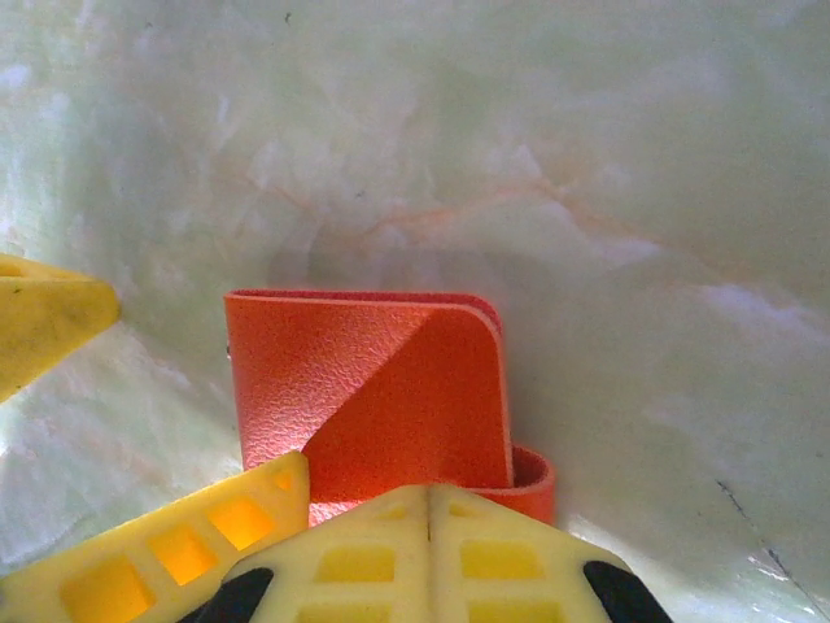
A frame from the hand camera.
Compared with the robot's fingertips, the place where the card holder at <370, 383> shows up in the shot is higher.
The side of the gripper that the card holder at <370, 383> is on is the left.
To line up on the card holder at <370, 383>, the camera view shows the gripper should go up.
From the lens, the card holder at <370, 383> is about 101 mm away.
